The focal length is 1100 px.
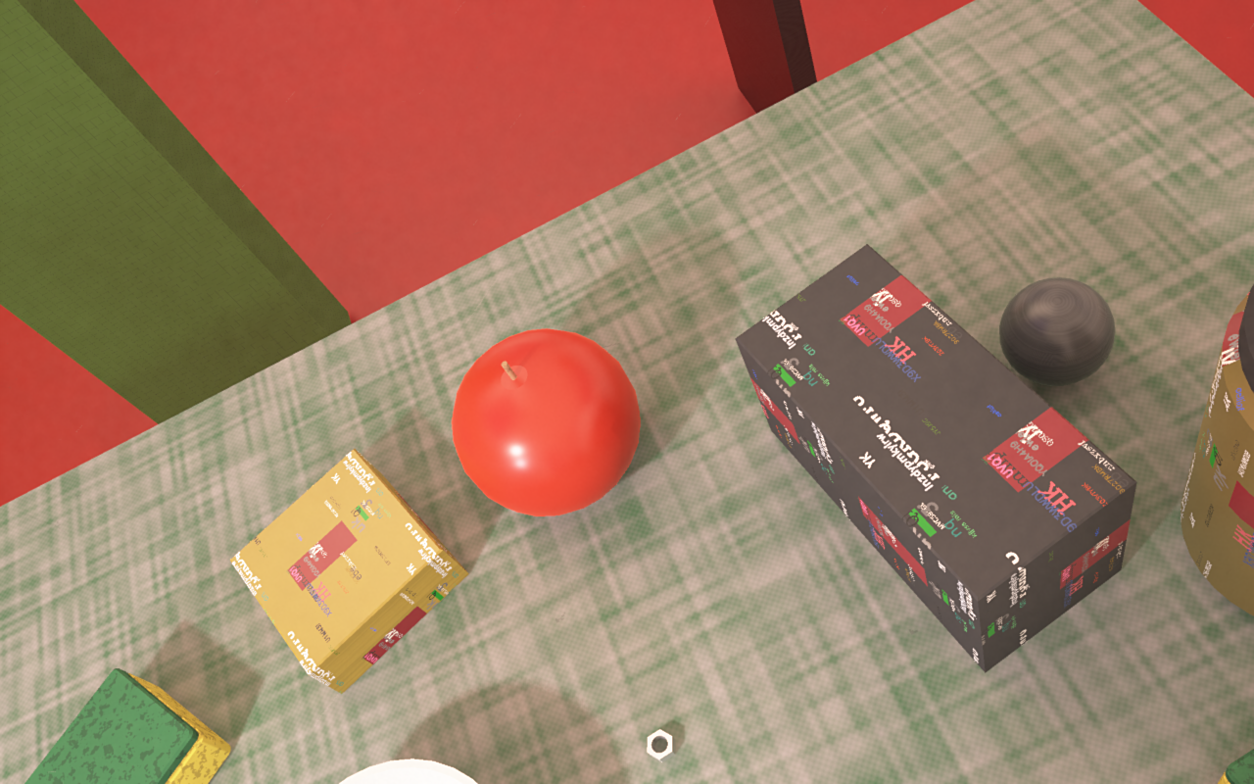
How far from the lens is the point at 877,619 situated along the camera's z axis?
0.420 m

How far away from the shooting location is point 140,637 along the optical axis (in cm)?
52.0

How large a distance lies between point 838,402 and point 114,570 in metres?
0.374

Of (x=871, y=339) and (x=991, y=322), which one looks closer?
(x=871, y=339)

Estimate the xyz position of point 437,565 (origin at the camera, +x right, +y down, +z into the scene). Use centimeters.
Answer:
(-8.0, 7.3, 46.5)

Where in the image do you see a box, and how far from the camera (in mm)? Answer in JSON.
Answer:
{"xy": [940, 455], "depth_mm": 367}

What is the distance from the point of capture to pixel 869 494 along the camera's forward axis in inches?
14.95

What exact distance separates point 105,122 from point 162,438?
28.33 inches

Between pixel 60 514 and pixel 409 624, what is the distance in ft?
0.755

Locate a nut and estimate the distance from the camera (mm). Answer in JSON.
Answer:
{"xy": [654, 740], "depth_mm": 419}

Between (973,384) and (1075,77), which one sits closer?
(973,384)

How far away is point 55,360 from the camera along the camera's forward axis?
1.814 meters

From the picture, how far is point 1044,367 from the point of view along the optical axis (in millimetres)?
423

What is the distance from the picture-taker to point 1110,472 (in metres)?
0.346

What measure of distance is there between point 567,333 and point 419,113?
4.945 ft

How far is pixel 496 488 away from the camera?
44.5 centimetres

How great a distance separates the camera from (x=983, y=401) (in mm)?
372

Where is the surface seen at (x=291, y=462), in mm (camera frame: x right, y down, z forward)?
(-167, 35, 548)
